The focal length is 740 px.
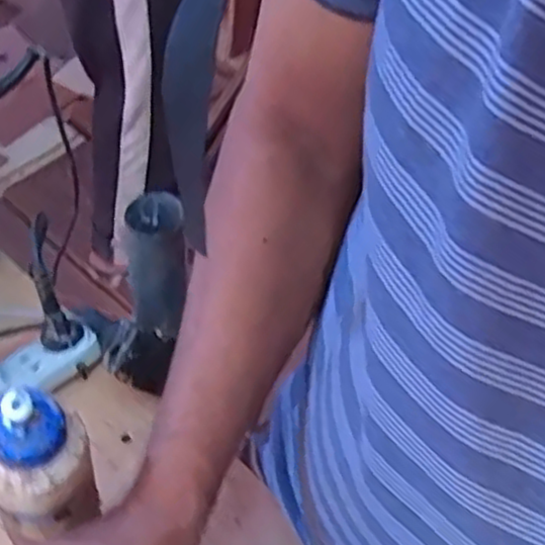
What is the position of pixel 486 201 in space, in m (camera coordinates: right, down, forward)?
(0.059, -0.018, 0.228)

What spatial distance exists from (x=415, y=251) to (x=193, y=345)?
0.529 ft

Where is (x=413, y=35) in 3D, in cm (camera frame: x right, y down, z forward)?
(4.0, -6.9, 24.6)

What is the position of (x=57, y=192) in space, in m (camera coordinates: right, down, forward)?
(-0.488, -0.176, 1.662)

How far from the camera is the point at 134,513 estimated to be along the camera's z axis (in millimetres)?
340

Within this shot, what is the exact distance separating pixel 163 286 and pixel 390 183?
363 millimetres

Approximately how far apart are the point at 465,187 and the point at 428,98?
0.03 m

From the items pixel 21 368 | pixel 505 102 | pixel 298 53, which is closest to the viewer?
pixel 505 102

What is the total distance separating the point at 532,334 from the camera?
235 mm

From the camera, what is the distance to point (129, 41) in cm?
116.4

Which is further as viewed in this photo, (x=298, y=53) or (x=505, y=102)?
(x=298, y=53)

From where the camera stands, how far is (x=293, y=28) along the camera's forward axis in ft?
1.22

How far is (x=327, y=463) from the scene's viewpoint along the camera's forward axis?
34.6 centimetres

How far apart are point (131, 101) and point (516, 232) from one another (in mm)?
1106

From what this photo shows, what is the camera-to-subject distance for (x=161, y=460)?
35.6 cm

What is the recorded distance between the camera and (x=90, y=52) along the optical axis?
3.981ft

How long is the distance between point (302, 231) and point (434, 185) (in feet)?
0.52

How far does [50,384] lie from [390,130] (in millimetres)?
393

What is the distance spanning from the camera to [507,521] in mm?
258

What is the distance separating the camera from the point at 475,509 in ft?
0.86

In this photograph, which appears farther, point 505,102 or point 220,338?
point 220,338

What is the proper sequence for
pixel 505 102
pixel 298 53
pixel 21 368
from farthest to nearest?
1. pixel 21 368
2. pixel 298 53
3. pixel 505 102
